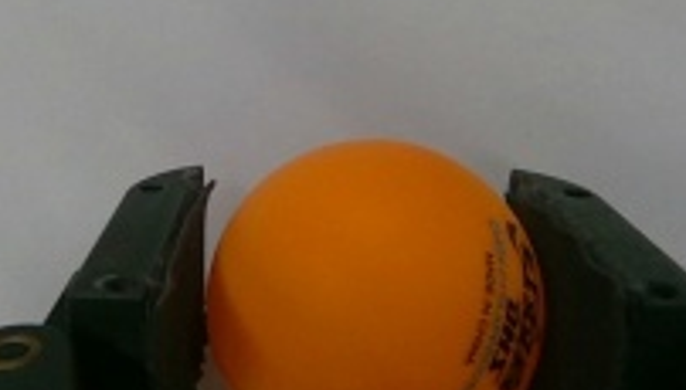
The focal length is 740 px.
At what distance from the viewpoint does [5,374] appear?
0.196 ft

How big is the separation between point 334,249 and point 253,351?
0.013 meters

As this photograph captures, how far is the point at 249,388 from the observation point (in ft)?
0.243

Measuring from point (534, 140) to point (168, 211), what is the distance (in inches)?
2.61

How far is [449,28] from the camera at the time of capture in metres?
0.132

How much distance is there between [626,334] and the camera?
6.8 cm

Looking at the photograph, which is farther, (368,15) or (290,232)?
(368,15)

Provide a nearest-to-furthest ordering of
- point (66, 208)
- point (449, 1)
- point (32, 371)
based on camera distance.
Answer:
1. point (32, 371)
2. point (66, 208)
3. point (449, 1)

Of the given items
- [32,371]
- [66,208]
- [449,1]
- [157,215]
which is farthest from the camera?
[449,1]

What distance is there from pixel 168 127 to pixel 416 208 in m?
0.064

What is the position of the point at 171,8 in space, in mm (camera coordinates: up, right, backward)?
(34, -31, -132)

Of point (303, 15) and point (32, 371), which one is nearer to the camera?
point (32, 371)

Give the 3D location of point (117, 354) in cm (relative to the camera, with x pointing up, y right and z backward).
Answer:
(-1.4, -2.0, -6.6)

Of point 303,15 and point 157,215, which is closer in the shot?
point 157,215

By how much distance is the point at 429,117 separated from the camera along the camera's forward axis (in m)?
0.125

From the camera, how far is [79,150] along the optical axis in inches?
4.68

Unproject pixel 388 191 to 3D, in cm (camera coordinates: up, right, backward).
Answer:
(0.0, 0.4, -7.2)

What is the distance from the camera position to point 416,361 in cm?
6.4

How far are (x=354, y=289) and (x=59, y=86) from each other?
8.1cm

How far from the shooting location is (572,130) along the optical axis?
124mm

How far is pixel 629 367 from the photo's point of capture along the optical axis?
0.226 ft

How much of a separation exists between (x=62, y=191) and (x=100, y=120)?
1.4 centimetres

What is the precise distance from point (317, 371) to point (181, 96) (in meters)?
0.070
